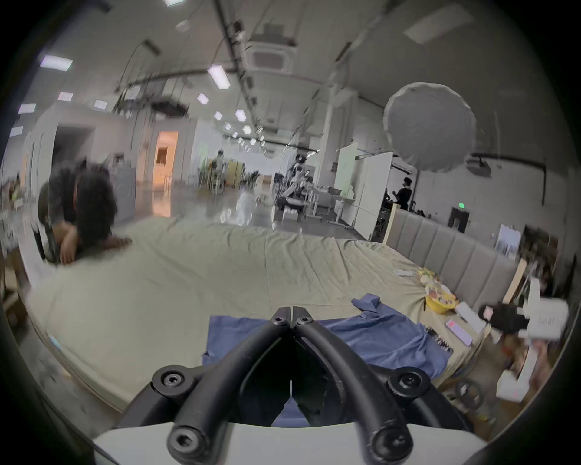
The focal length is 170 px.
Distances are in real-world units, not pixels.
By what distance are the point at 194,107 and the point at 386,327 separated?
8777 mm

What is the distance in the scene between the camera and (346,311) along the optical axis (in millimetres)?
530

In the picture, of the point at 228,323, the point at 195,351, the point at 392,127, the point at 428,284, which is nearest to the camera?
the point at 195,351

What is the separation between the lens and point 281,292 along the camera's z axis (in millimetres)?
569

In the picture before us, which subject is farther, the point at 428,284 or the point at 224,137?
the point at 224,137

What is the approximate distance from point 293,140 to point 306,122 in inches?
39.30

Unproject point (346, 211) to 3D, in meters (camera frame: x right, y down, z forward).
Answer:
(1.478, -0.567, 4.374)

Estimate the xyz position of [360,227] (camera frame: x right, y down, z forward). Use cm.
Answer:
(149.9, -12.9, 350.2)

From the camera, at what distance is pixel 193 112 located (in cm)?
545.3

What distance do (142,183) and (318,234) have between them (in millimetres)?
6868

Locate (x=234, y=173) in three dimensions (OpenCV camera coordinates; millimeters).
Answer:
(-2306, -2475, 6617)

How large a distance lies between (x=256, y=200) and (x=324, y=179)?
8.236ft

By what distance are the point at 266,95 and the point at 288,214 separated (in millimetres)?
6161

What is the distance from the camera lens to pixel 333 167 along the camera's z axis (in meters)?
5.809

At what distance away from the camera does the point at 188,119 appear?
5137 millimetres

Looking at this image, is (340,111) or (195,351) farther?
(340,111)

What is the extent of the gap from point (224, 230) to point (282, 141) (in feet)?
23.756

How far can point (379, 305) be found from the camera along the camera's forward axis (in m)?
0.573

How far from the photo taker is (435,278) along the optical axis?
0.736 m

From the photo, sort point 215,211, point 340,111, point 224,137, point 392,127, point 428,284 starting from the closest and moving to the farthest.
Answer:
1. point 428,284
2. point 392,127
3. point 215,211
4. point 340,111
5. point 224,137

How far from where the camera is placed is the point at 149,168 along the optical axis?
5.156 m

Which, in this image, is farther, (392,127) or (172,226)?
(392,127)

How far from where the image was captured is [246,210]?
394.2 cm
